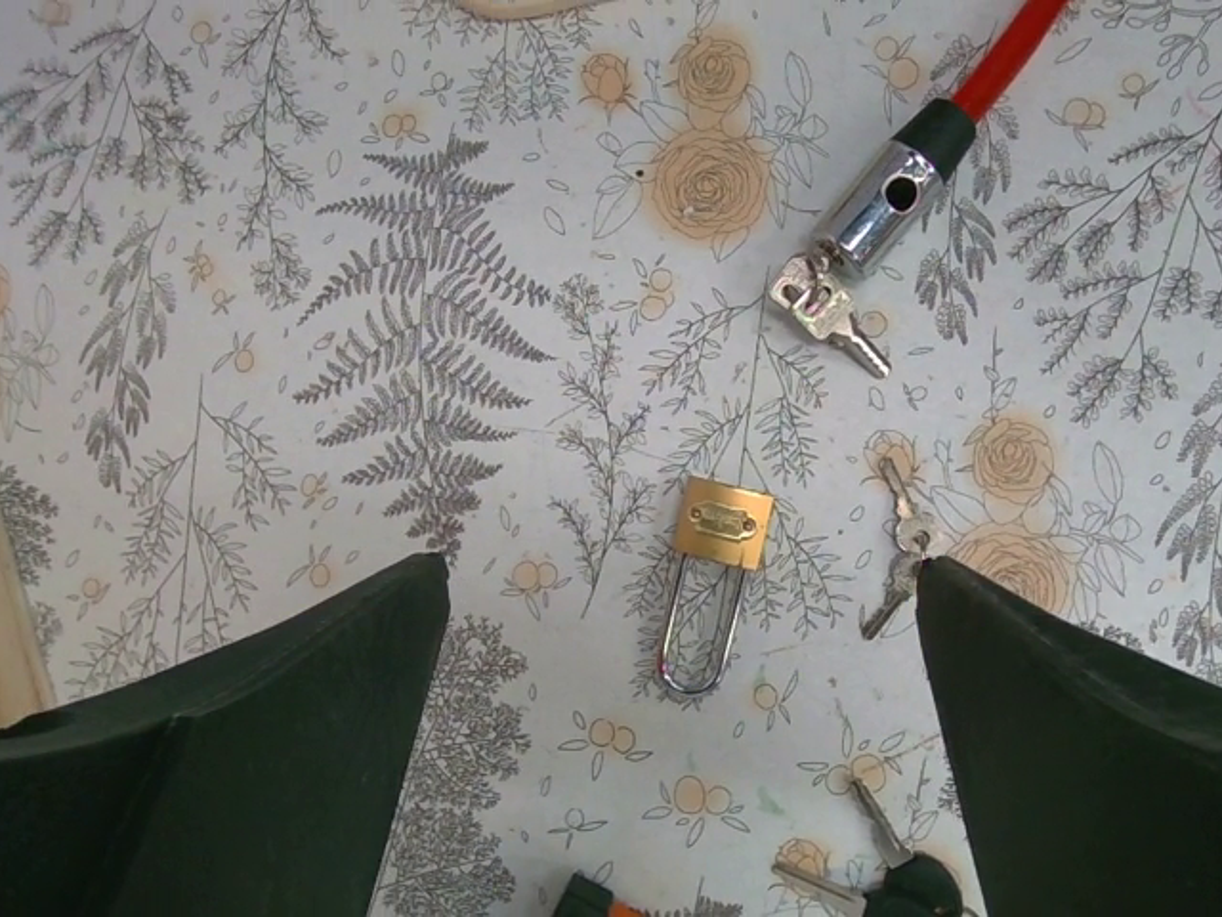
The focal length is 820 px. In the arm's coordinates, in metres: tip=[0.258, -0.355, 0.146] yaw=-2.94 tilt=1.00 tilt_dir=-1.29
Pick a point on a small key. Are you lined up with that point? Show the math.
Small key: pixel (896, 593)
Where the gripper would land if lowered vertically: (736, 567)
Offset right in the image ~ 0.053 m
Offset up in the image ~ -0.009 m
Image right, in the arm's axes = (cos(yaw), sin(yaw)) = (cos(-2.94), sin(-2.94)) = (-0.980, -0.200)
Image up, in the arm's axes = (-sin(yaw), cos(yaw)) = (0.200, -0.980)
Move = offset right * image right + offset up * image up = 0.053 * (-0.980, -0.200) + (-0.009) * (0.200, -0.980) = (-0.054, -0.002) m
Goal = tip + move = (0.258, -0.355) + (-0.054, -0.002) = (0.204, -0.357) m
Length of the move = sqrt((-0.054)**2 + (-0.002)**2) = 0.054 m
Lined up (within 0.02 m)? 0.054 >= 0.02, so no
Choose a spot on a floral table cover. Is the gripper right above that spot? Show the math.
Floral table cover: pixel (344, 249)
Where the gripper would land if lowered vertically: (736, 567)
Offset right in the image ~ -0.148 m
Offset up in the image ~ 0.119 m
Image right, in the arm's axes = (cos(yaw), sin(yaw)) = (cos(-2.94), sin(-2.94)) = (-0.980, -0.200)
Image up, in the arm's axes = (-sin(yaw), cos(yaw)) = (0.200, -0.980)
Move = offset right * image right + offset up * image up = -0.148 * (-0.980, -0.200) + 0.119 * (0.200, -0.980) = (0.169, -0.087) m
Goal = tip + move = (0.258, -0.355) + (0.169, -0.087) = (0.427, -0.442) m
Length of the move = sqrt(0.169**2 + (-0.087)**2) = 0.190 m
Lined up (within 0.02 m)? 0.190 >= 0.02, so no
